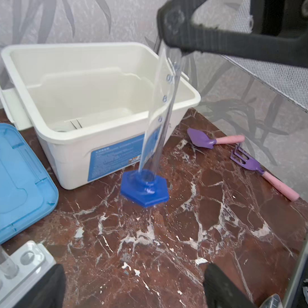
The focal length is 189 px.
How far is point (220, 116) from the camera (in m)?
0.70
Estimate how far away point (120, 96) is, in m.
0.55
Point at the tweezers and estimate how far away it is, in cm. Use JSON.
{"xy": [75, 123], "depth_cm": 49.8}
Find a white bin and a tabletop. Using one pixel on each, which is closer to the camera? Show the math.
White bin: at (67, 157), depth ≈ 29.5 cm
Tabletop: at (157, 246), depth ≈ 37.1 cm
Depths: 29.5 < 37.1
Answer: white bin
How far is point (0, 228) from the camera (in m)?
0.32
